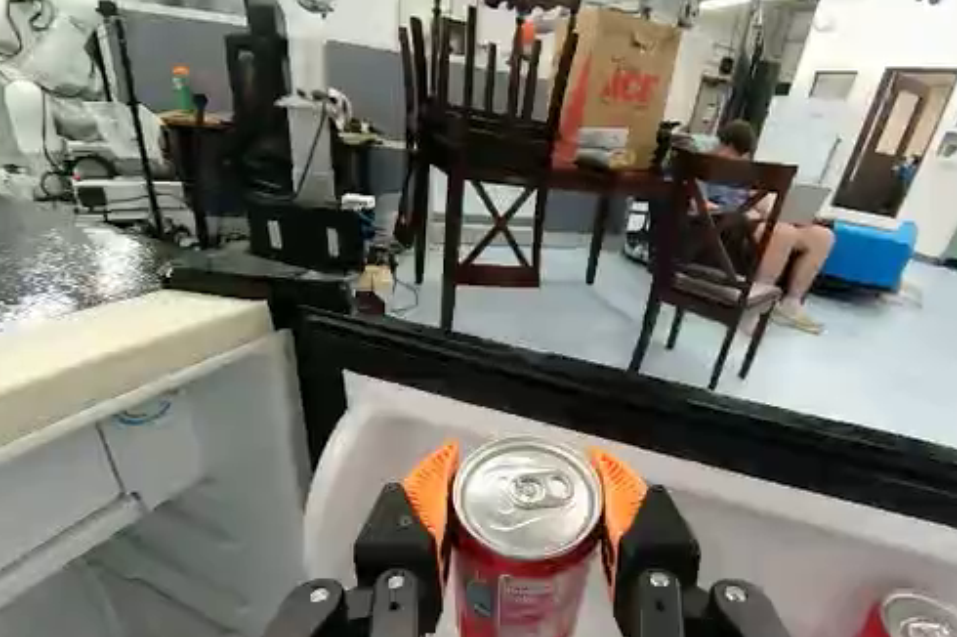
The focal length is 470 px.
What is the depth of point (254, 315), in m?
0.252
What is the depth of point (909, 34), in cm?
488.7
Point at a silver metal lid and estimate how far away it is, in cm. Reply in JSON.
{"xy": [524, 493], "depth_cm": 17.0}
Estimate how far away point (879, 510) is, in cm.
22.8
